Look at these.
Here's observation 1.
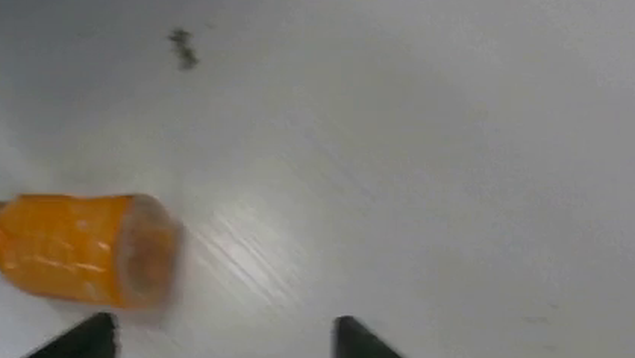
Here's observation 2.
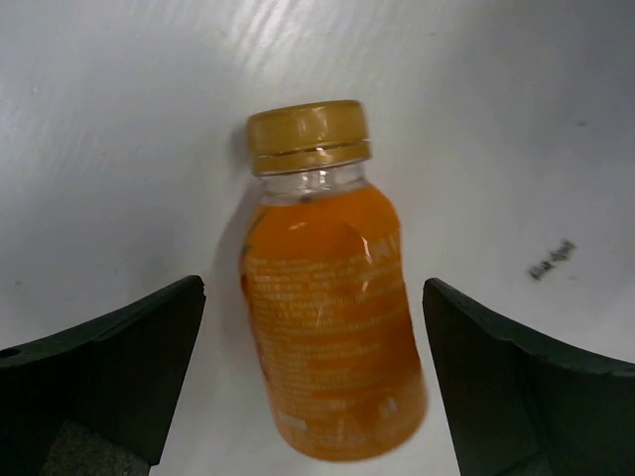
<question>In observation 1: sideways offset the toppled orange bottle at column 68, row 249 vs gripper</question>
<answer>3.3 in to the left</answer>
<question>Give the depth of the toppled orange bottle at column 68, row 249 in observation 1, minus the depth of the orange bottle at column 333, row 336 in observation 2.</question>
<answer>7.2 in</answer>
